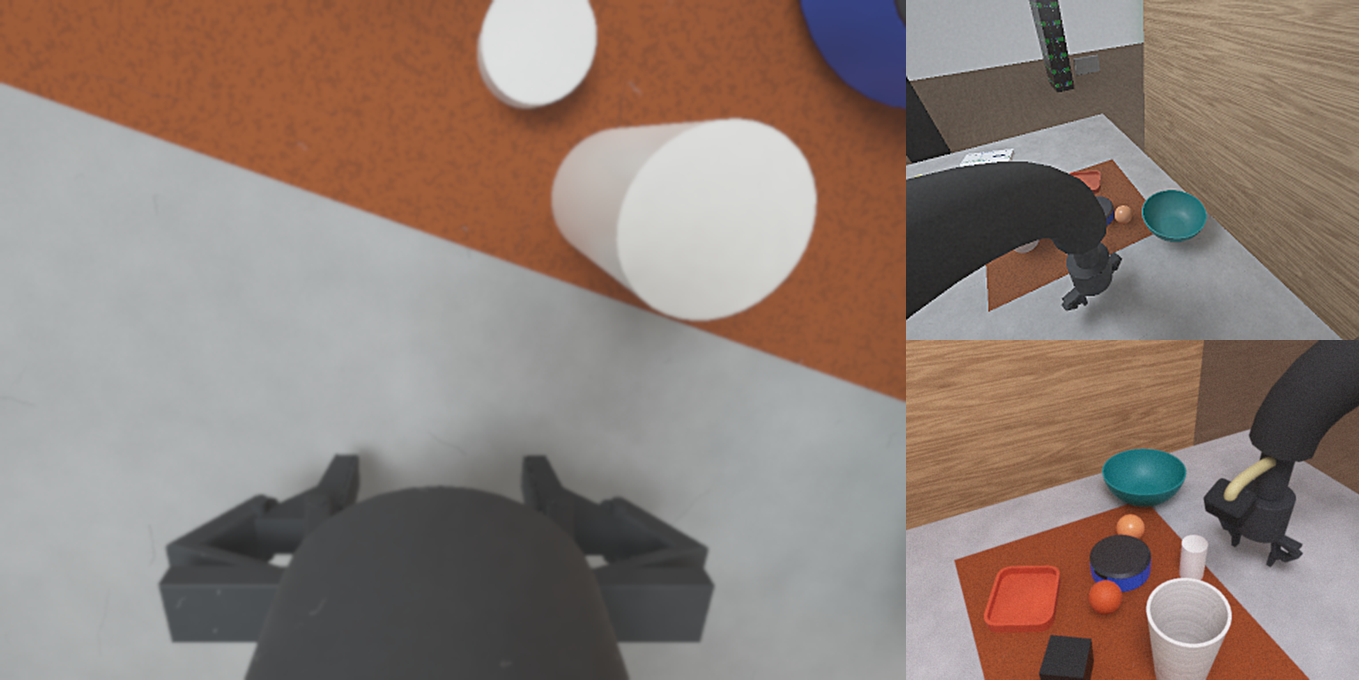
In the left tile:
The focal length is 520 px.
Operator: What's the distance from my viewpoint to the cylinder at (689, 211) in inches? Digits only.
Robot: 3.5
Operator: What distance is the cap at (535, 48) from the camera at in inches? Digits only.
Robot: 4.7
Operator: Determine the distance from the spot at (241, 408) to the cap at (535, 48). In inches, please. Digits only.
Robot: 5.2
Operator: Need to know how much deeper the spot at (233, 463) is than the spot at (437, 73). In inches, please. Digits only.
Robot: 1.6
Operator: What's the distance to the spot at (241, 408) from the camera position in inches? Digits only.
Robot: 6.6
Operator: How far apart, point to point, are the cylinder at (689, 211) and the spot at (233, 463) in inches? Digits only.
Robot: 6.1
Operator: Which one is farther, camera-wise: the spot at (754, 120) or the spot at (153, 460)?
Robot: spot at (153, 460)
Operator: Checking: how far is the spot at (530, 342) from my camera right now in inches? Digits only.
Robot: 6.3
